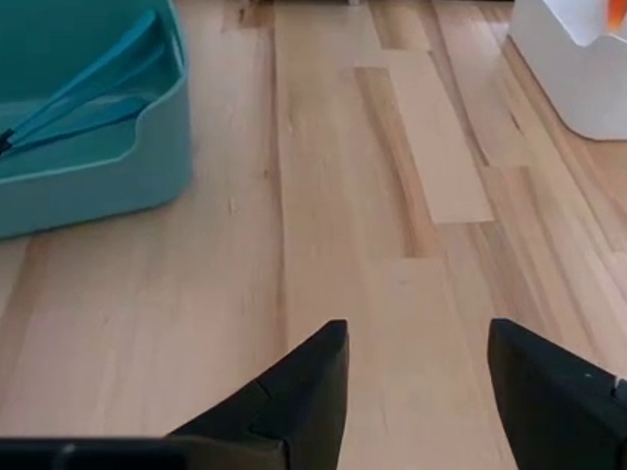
Query: How far left/right, up/down and in/out from the fingertips is the teal tray located at (x=3, y=36)?
A. right: 240 mm / up: 78 mm / forward: 223 mm B. left: 240 mm / up: 78 mm / forward: 223 mm C. right: 240 mm / down: 78 mm / forward: 223 mm D. left: 240 mm / down: 78 mm / forward: 223 mm
Result: B
